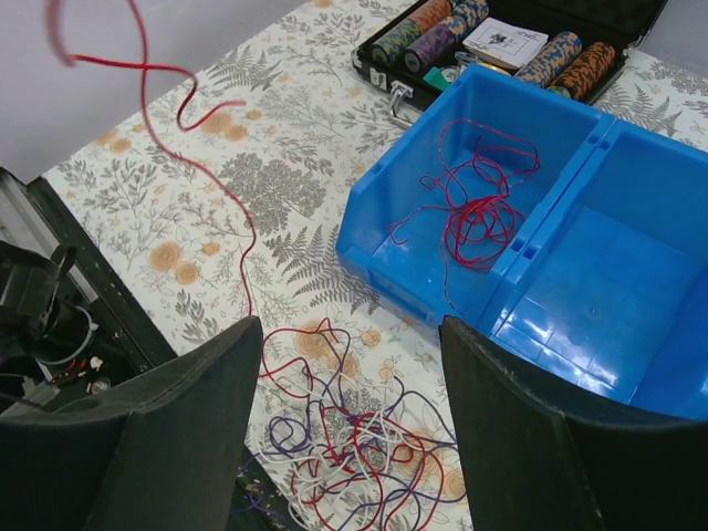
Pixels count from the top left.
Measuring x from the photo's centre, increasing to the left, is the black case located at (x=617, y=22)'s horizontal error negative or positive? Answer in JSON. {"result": "negative"}
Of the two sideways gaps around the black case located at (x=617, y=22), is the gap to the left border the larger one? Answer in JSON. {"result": "yes"}
